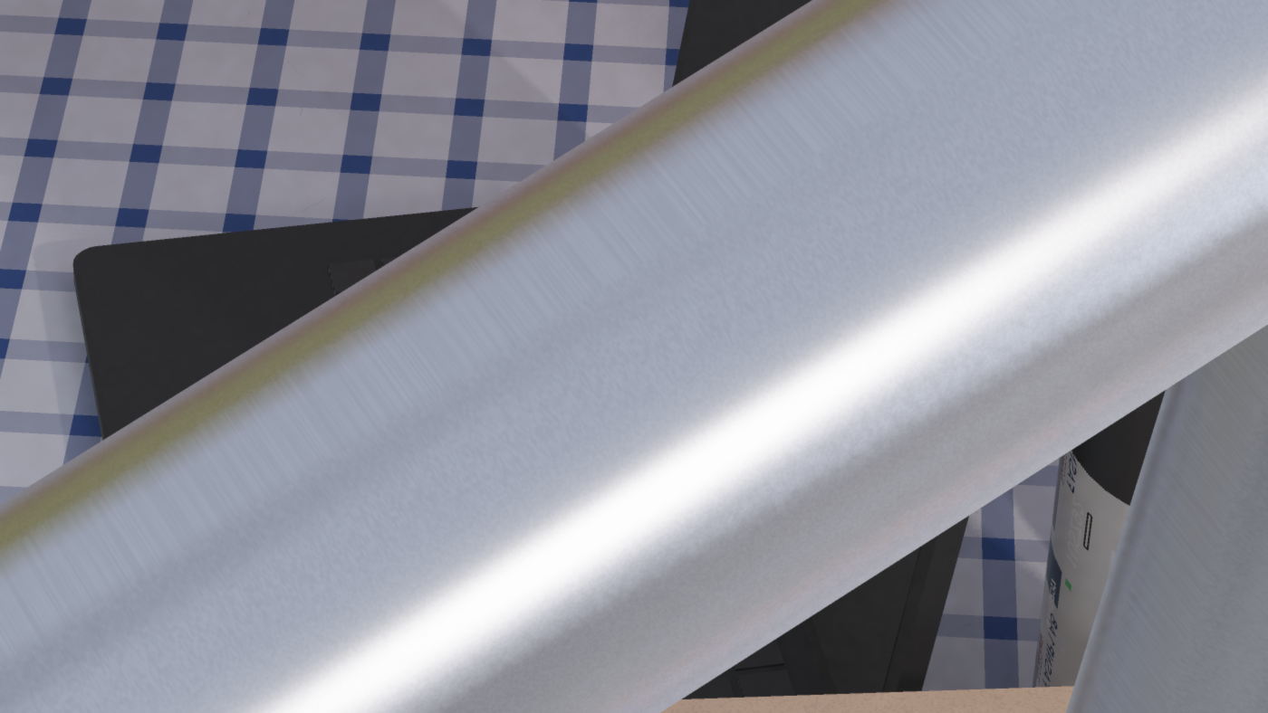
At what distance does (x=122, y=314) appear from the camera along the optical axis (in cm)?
154.6

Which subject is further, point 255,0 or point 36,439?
point 255,0

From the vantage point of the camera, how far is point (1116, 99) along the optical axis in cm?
58.1

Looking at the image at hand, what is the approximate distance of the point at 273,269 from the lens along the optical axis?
1.568 m

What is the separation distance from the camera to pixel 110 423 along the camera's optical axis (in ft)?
4.925

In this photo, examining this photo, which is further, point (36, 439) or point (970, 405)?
point (36, 439)

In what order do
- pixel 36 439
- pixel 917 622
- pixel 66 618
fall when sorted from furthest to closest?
pixel 36 439 → pixel 917 622 → pixel 66 618

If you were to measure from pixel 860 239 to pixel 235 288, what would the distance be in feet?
3.268

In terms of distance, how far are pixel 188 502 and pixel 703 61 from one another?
0.981 m

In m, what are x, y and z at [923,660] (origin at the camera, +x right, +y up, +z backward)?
(0.086, -0.091, -1.339)

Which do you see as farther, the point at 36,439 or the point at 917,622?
the point at 36,439

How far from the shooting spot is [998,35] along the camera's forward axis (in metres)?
0.585

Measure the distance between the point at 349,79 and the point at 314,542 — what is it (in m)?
1.116

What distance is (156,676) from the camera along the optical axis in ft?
1.856

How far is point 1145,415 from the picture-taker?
49.02 inches

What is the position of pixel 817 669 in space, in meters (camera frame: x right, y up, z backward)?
(0.058, -0.099, -1.420)

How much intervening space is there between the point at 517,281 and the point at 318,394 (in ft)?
0.097

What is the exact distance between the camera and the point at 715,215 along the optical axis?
1.901 ft

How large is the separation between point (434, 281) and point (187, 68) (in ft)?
3.626

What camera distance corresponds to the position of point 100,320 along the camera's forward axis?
5.063ft

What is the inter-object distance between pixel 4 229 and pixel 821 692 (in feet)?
1.222

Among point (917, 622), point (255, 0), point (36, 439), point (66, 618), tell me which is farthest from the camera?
point (255, 0)

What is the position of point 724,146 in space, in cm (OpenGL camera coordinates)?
(1.2, 2.7, -58.6)
